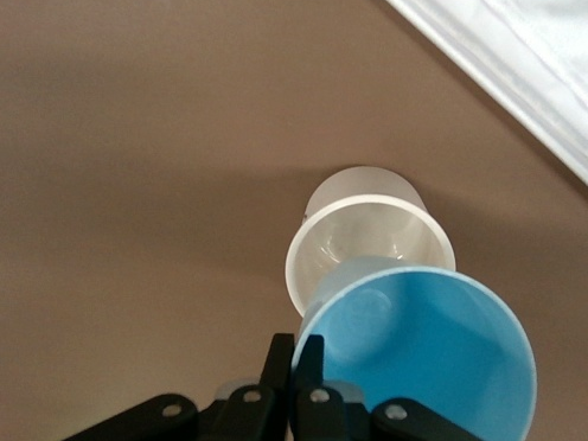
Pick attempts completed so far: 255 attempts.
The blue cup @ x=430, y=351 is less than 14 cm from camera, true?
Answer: no
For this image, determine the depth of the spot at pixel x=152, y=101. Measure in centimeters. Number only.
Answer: 32.2
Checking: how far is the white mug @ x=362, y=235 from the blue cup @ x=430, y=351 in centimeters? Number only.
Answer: 14.0
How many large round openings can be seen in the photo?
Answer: There are two large round openings.
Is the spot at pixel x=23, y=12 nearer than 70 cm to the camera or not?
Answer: yes
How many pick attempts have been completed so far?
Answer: 255 attempts
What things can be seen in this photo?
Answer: A white cup, a blue cup, a black gripper, a brown surface and part of a white object in the top right corner.
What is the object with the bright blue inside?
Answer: It is a cup.
